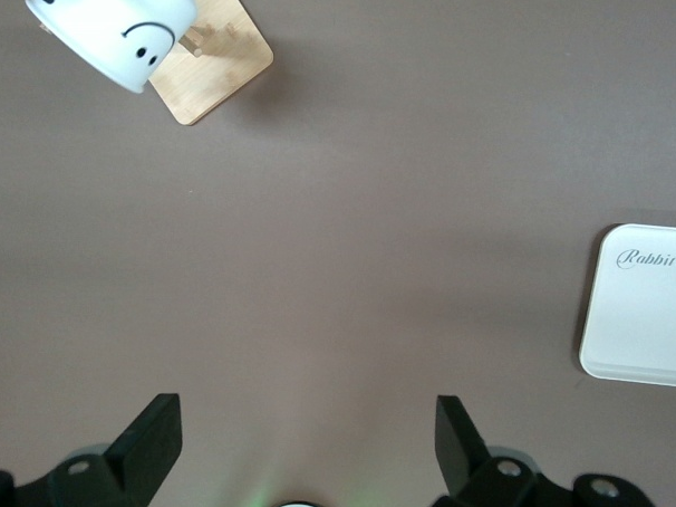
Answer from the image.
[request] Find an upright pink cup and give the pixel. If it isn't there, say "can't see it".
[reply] can't see it
[request] What is the distance between the camera and the surface at column 319, row 370?
[reply] 65.3 cm
